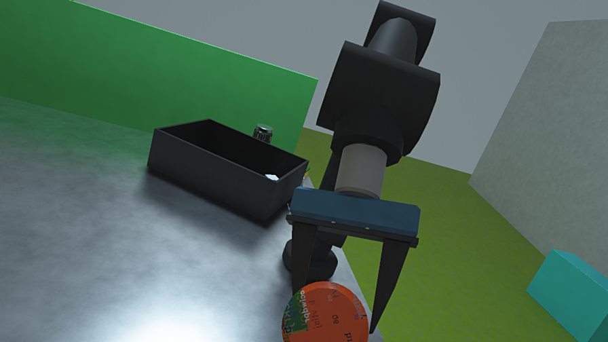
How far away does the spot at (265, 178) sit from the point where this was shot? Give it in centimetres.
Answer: 106.3 cm
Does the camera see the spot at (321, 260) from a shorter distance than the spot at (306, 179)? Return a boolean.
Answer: true
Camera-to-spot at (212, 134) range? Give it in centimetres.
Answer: 141.6 cm
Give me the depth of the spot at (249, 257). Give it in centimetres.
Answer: 90.8 cm
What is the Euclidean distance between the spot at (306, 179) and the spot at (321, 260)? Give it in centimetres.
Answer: 61.7 cm
